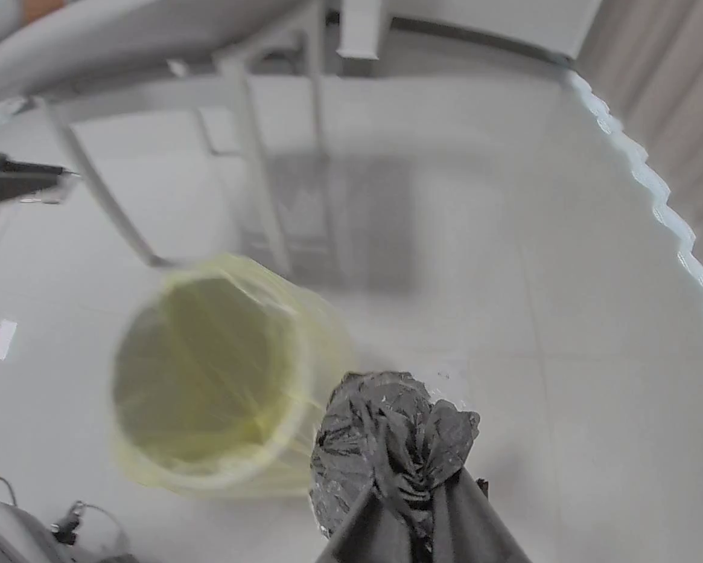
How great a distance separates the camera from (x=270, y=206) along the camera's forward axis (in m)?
0.484

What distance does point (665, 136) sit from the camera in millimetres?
726

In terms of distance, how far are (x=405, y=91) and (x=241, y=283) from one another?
3.423 ft

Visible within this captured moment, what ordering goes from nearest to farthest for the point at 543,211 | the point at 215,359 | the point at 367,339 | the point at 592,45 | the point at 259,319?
the point at 259,319 < the point at 215,359 < the point at 367,339 < the point at 543,211 < the point at 592,45

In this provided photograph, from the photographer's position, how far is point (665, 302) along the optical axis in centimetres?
57.2

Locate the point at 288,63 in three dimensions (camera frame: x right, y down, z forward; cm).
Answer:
(-29.9, -91.2, 118.3)

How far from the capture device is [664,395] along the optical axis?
1.478 ft

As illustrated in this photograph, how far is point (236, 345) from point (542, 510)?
0.552 m

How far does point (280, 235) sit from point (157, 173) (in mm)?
578

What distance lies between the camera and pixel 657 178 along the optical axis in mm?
800

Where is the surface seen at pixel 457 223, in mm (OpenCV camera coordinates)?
(247, -140, 705)

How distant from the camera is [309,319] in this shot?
32.6 cm

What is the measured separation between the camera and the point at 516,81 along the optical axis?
46.67 inches

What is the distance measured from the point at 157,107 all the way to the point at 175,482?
417mm

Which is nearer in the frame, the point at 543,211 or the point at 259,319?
the point at 259,319

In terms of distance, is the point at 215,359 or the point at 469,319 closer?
the point at 215,359

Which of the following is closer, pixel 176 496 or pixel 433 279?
pixel 176 496

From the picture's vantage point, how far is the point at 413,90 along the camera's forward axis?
3.457 feet

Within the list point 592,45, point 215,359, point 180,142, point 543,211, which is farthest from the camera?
point 592,45

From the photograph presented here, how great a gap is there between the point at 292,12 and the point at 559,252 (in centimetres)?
73.7

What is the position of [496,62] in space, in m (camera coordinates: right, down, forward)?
(0.693, -1.146, 1.299)

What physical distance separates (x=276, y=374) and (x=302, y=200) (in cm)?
44.8

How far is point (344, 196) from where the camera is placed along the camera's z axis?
2.468ft
